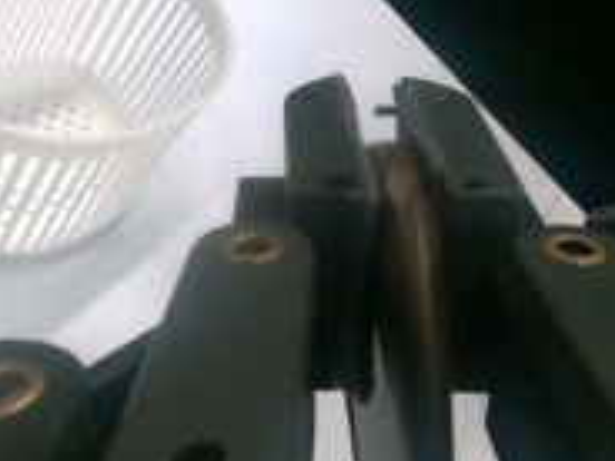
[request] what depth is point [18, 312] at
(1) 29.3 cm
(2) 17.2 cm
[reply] (1) 29.3 cm
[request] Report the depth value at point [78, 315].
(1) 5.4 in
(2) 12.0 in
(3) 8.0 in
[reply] (2) 12.0 in
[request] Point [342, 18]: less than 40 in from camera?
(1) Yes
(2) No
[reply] (1) Yes
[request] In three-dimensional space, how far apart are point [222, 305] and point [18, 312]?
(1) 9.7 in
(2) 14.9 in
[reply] (1) 9.7 in
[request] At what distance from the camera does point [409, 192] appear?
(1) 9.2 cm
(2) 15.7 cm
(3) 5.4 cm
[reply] (1) 9.2 cm
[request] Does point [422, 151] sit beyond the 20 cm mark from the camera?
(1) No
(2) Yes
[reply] (1) No
